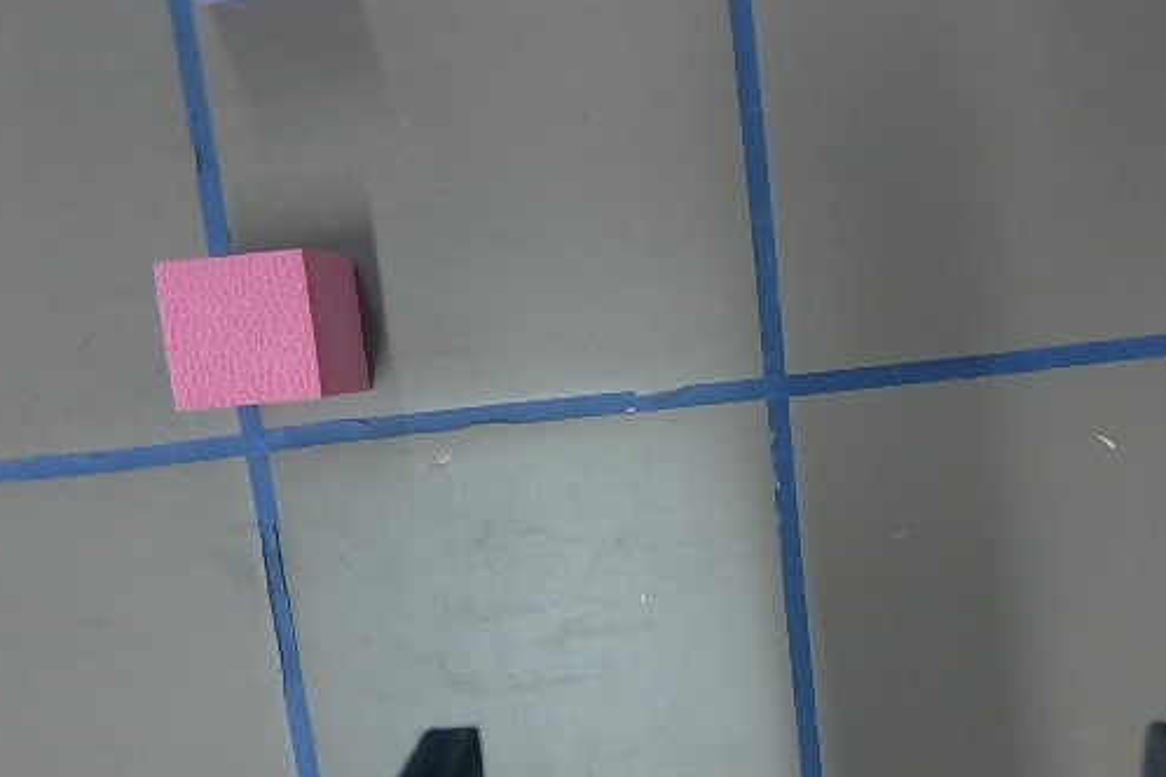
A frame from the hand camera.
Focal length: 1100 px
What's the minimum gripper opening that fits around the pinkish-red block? 79 mm
